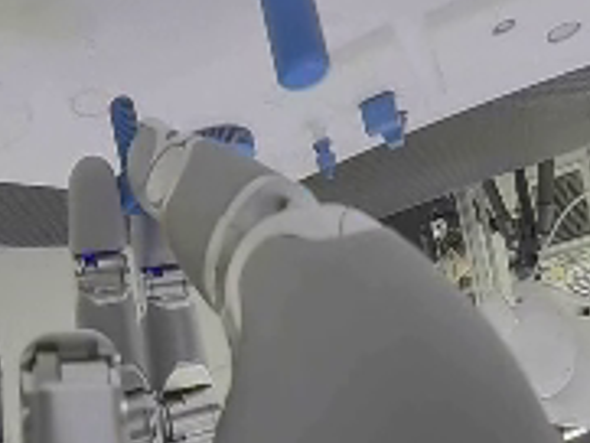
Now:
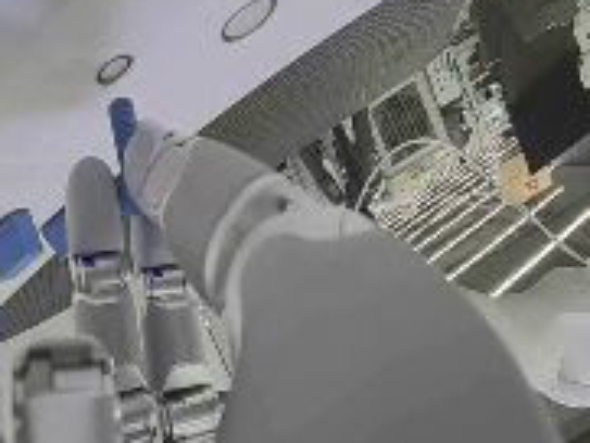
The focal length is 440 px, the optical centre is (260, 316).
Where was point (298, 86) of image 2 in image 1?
[534, 108]
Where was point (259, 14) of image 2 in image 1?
[558, 34]
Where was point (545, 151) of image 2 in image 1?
out of view
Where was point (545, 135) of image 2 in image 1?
out of view
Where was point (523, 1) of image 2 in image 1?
out of view
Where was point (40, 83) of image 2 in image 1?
[472, 14]
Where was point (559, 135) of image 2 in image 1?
out of view
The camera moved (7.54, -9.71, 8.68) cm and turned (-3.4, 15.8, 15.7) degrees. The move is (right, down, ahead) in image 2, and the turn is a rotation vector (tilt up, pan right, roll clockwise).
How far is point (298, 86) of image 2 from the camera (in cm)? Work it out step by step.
Same point in image 1: (534, 108)
Lens distortion: too large to triangulate
Depth ≈ 30.9 cm
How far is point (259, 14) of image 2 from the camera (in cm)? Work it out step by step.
Same point in image 1: (558, 34)
Lens distortion: too large to triangulate
Depth ≈ 15.2 cm
